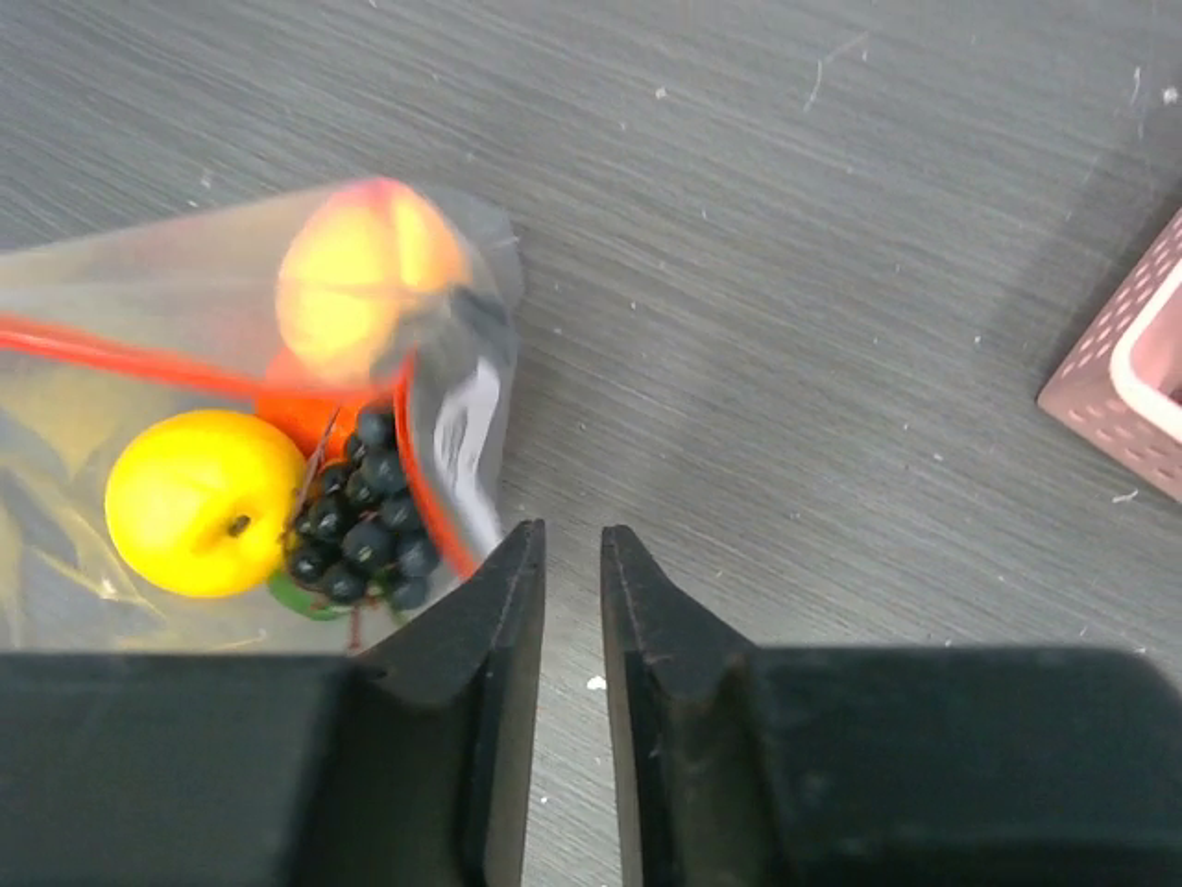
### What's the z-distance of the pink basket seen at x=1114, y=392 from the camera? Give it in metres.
From the lens, the pink basket seen at x=1114, y=392 is about 0.289 m away.

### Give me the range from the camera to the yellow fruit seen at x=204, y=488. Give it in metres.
The estimated depth of the yellow fruit seen at x=204, y=488 from the camera is 0.288 m.

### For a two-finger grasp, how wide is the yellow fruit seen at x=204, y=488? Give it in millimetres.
A grasp on the yellow fruit seen at x=204, y=488 requires a jaw opening of about 70 mm.

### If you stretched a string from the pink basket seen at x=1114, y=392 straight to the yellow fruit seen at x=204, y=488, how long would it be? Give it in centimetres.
The pink basket seen at x=1114, y=392 and the yellow fruit seen at x=204, y=488 sit about 36.7 cm from each other.

